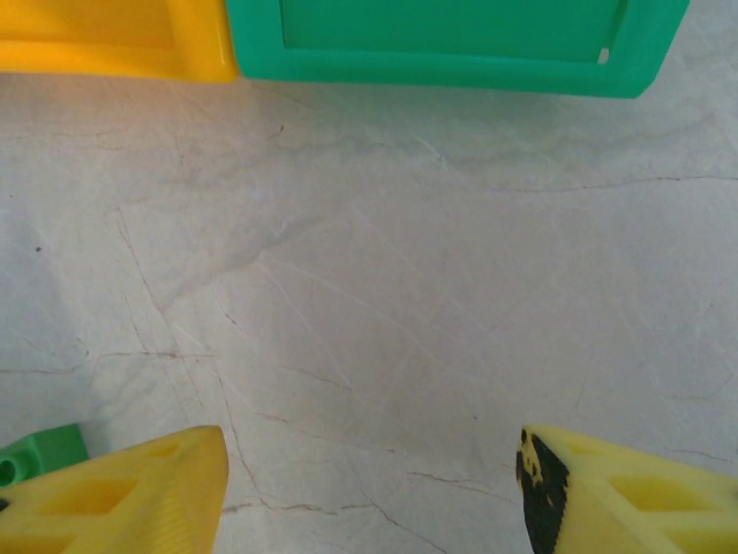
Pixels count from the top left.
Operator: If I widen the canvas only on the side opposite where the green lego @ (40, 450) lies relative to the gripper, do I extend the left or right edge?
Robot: right
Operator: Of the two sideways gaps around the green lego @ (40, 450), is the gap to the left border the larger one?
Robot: no
